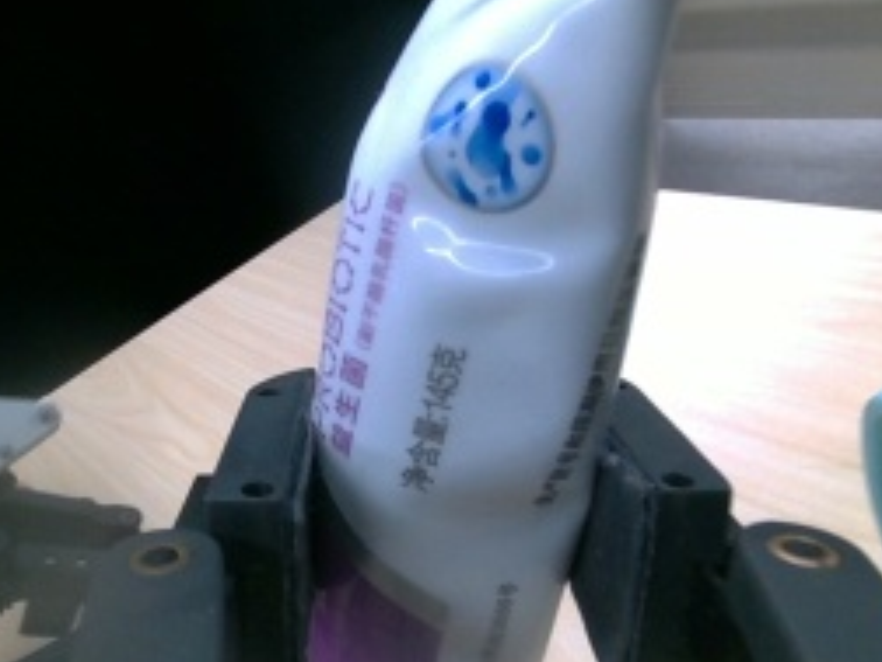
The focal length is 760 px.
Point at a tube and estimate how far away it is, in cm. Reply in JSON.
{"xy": [498, 201], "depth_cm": 6.6}
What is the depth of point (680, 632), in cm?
7.6
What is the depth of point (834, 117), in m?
1.36
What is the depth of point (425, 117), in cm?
6.6
